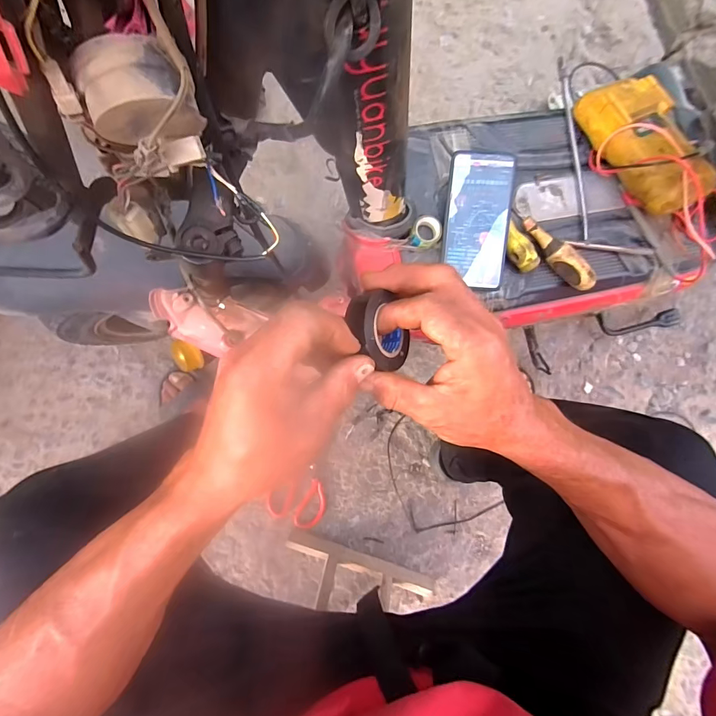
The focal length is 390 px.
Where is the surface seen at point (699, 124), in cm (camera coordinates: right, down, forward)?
(48.0, -32.8, 54.5)

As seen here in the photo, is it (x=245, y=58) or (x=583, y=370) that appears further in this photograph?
(x=583, y=370)

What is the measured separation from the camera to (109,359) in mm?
808

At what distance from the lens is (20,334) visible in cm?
79.7

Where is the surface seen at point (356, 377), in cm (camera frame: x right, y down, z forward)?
(-0.1, 1.2, 24.4)

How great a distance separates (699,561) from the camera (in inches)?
10.53

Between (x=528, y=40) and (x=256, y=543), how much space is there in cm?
134.3

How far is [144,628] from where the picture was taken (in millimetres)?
259

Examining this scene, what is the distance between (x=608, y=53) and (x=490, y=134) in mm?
821

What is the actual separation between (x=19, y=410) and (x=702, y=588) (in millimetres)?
1069

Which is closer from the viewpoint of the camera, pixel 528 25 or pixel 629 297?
pixel 629 297

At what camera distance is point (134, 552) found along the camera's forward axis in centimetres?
23.6

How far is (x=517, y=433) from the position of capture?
26.0cm

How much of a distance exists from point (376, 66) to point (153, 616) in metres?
0.38

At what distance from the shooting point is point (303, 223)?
870 millimetres

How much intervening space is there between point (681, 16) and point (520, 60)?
0.53 meters

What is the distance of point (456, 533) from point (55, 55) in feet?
2.92

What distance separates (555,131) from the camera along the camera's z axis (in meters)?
0.54

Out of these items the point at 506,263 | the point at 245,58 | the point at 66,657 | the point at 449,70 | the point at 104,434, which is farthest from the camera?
the point at 449,70

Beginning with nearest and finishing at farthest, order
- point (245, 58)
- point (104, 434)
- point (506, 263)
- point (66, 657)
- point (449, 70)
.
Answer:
point (245, 58), point (66, 657), point (506, 263), point (104, 434), point (449, 70)

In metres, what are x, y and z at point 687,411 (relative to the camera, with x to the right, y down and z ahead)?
(0.771, 0.126, 0.909)

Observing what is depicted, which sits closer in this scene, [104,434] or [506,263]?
[506,263]

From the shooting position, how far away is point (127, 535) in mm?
240
